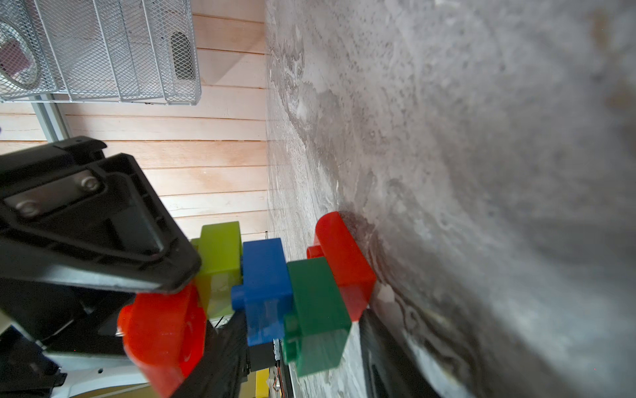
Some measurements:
> How big is the sideways gap from the hand to the green brick at (219, 245), and which way?
From here, 4.3 cm left.
> Quick one: depth of the green brick at (219, 245)?
Depth: 11.0 cm.
> I need to line up with the lego at (319, 321). How far sideways?
0.4 cm right to line up with the lego at (319, 321).
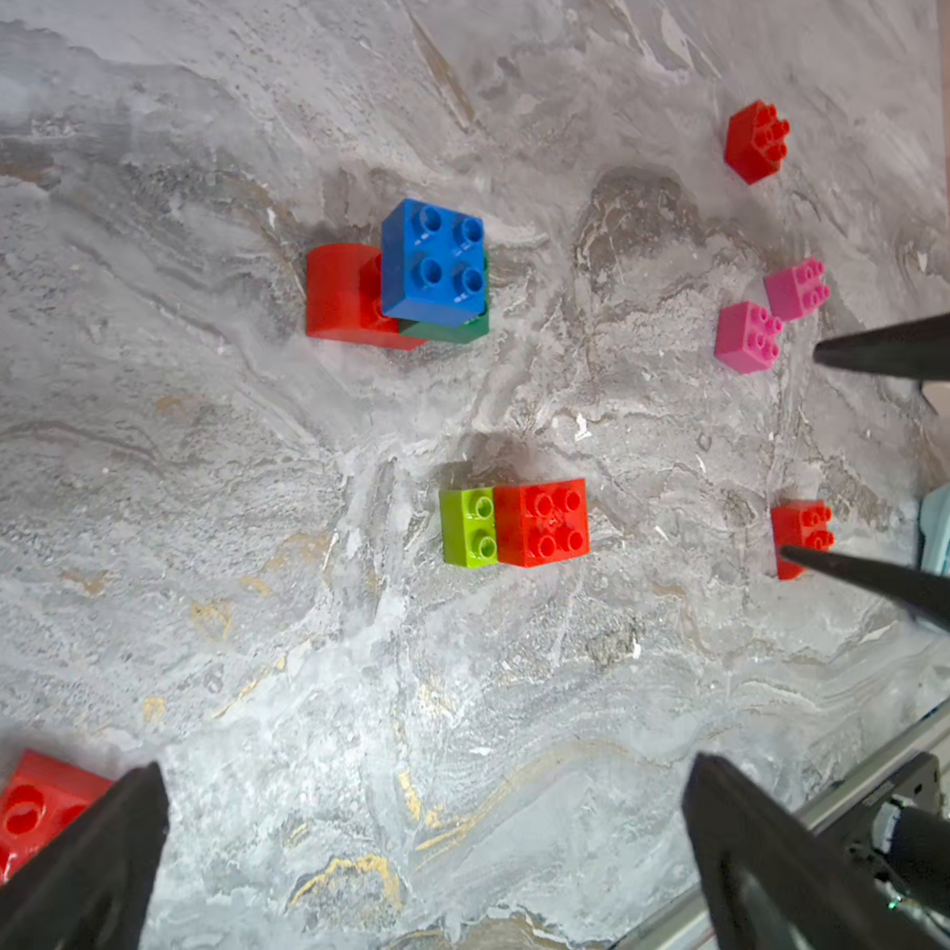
> How big is the sideways gap from the hand to the pink brick at (744, 336), and which way?
From here, 19.2 cm right.
> Quick one: depth of the pink brick at (744, 336)?
Depth: 32.8 cm.
> I need to line up with the red lego brick at (50, 790). How far sideways?
11.0 cm left to line up with the red lego brick at (50, 790).
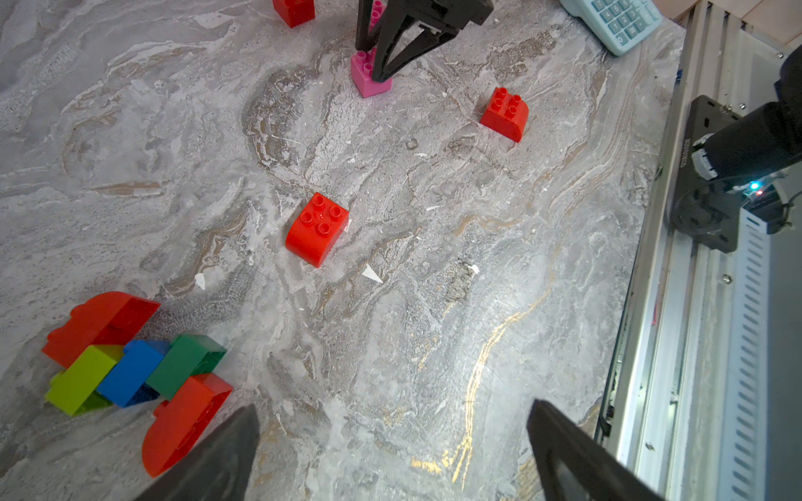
> How big is the sideways gap from the hand to the lego at (315, 230), and which way?
From here, 6.0 cm left.
> Quick one: depth of the lego at (315, 230)?
Depth: 21.9 cm.
